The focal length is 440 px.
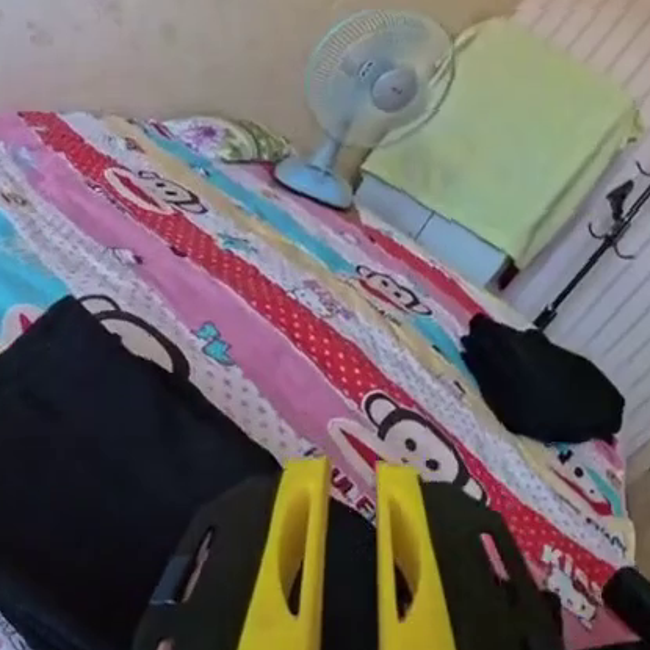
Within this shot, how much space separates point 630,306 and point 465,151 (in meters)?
1.115

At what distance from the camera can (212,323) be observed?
563mm

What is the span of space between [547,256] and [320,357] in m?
1.921

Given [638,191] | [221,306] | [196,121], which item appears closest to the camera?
[221,306]

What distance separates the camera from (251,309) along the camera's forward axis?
62.9 centimetres

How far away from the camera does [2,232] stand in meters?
0.528

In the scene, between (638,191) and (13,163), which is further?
(638,191)

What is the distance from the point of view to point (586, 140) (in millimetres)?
1793

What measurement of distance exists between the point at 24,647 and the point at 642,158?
259.4 centimetres

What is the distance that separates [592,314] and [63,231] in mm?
2290

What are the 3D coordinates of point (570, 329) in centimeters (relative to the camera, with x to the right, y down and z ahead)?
(127.7, -4.4, 214.8)

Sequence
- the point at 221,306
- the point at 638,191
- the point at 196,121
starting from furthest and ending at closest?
the point at 638,191
the point at 196,121
the point at 221,306

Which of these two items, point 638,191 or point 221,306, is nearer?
point 221,306

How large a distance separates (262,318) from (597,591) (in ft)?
1.899

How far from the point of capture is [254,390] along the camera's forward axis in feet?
1.615

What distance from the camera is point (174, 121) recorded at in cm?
123.8

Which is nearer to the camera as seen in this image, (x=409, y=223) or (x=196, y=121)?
(x=196, y=121)

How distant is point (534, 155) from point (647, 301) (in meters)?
0.917

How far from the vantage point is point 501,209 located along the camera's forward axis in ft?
6.418

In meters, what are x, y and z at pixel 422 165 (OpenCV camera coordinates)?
(0.440, -0.782, 2.095)

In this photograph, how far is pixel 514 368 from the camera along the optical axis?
757 mm

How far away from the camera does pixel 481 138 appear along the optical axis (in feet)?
6.474

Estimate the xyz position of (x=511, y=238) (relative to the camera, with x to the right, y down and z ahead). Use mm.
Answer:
(826, -431, 1951)
